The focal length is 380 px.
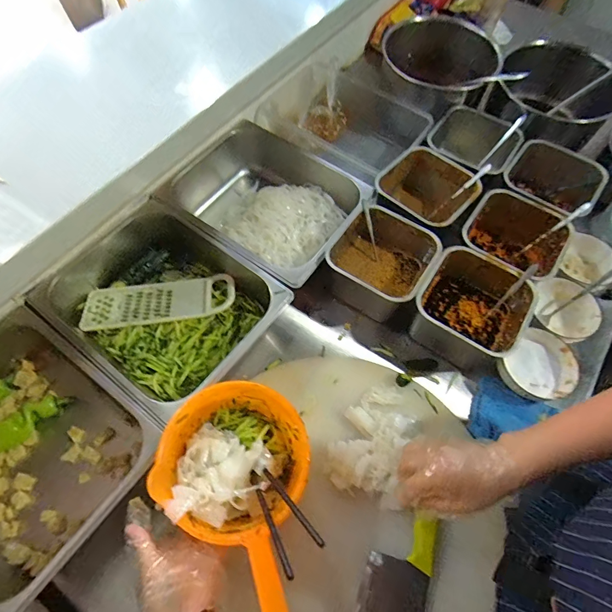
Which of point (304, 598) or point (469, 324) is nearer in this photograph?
point (304, 598)

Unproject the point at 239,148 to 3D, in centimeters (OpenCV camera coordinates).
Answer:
(-13.9, -32.9, 78.8)

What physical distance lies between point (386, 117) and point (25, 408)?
0.882 metres

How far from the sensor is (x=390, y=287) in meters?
0.669

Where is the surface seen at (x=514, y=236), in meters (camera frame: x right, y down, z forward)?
(0.401, -0.133, 0.725)

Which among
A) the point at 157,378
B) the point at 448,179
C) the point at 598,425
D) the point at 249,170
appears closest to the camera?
the point at 598,425

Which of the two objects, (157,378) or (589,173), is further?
(589,173)

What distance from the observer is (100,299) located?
64.6 centimetres

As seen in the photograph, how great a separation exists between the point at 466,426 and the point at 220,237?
1.646 ft

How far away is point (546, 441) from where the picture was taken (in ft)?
1.332

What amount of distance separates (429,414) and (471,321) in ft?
0.563

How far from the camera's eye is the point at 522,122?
0.731 metres

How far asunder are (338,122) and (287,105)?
0.442 ft

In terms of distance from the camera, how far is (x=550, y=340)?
61.6 centimetres

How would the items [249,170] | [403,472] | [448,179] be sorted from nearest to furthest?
[403,472], [448,179], [249,170]

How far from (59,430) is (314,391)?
16.10 inches

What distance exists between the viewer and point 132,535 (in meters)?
0.408

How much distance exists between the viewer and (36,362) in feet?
2.041

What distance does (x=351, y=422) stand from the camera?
0.586 metres

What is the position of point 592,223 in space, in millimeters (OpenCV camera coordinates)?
(537, -155, 705)

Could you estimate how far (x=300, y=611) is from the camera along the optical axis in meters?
0.485

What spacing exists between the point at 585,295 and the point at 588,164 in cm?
30.5
